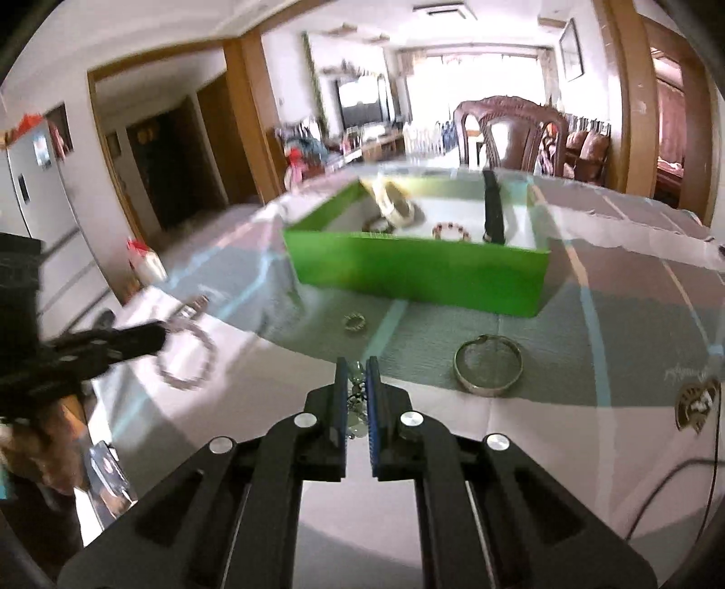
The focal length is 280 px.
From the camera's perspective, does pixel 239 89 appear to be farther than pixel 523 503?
Yes

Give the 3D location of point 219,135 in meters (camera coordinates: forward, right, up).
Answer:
(3.169, -2.016, 2.297)

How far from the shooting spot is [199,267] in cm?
45.6

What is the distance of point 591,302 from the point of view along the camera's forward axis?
0.737 feet

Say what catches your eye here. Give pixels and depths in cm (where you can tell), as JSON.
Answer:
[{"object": "silver bangle", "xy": [488, 366]}, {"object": "bracelet", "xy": [186, 358]}, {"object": "small ring", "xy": [355, 323]}, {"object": "green box", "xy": [417, 272], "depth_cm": 25.7}]

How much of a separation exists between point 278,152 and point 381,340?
3430 mm

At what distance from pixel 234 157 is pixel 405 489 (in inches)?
165.38

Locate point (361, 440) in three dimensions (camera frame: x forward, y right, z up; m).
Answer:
(0.177, 0.002, -0.102)

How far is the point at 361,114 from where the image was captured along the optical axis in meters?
4.13

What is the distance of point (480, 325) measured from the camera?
0.788 feet

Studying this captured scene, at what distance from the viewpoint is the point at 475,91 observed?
4041 mm

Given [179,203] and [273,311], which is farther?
[179,203]

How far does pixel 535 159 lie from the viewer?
0.77m

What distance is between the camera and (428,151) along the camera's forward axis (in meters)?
4.39

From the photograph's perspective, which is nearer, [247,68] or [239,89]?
[247,68]

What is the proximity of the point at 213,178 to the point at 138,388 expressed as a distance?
175.52 inches

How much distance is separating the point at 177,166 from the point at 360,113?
3.27 m

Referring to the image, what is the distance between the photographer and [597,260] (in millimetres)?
275
